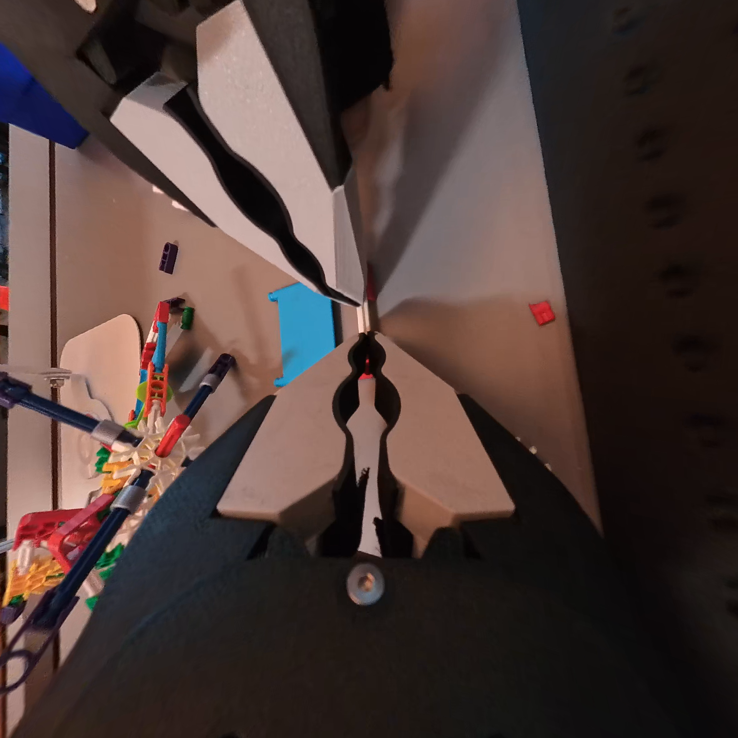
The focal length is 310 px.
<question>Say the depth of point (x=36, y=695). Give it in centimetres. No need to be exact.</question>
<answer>Roughly 36cm.</answer>
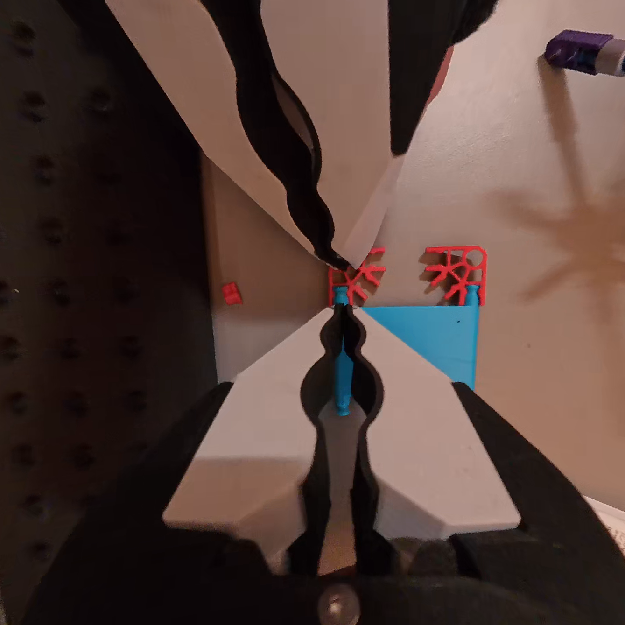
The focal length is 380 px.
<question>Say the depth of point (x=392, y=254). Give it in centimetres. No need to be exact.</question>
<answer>Roughly 16cm.</answer>
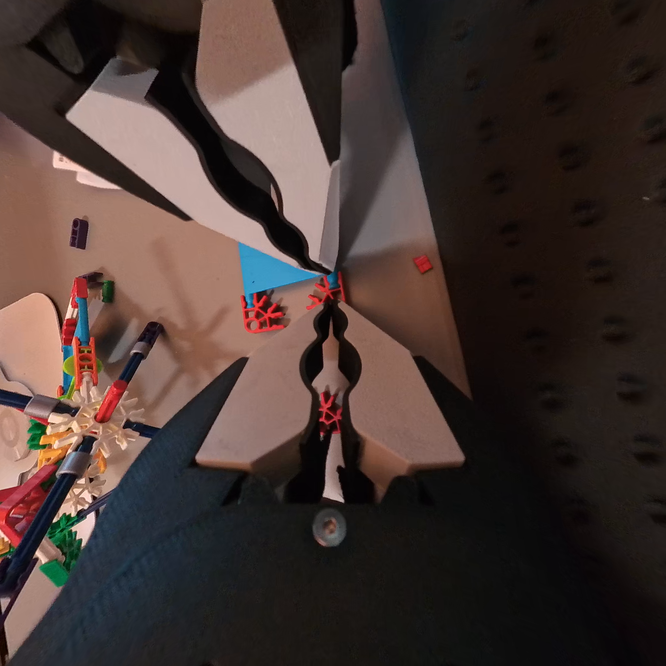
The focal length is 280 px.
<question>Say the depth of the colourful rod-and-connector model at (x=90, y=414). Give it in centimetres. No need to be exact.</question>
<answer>Roughly 14cm.</answer>
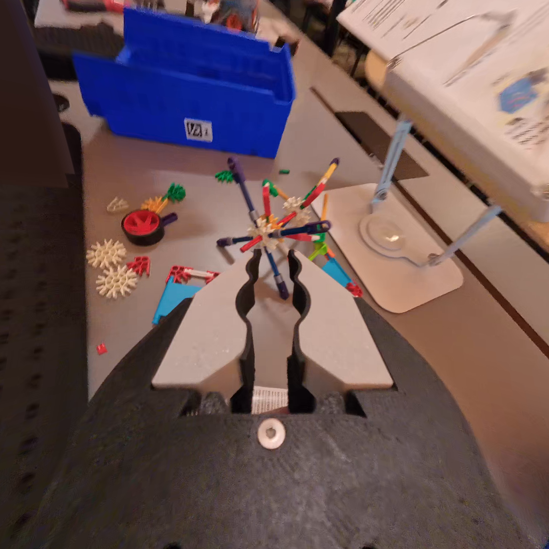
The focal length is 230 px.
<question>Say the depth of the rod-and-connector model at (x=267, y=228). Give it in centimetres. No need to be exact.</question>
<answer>Roughly 23cm.</answer>
